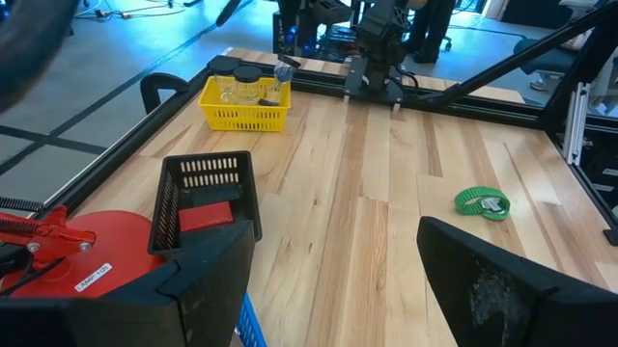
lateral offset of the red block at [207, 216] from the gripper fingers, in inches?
5.5 inches left or so.

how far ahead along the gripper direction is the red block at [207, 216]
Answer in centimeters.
Looks like 24.9 centimeters.

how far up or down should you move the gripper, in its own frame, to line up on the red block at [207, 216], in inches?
It's 4.8 inches down.

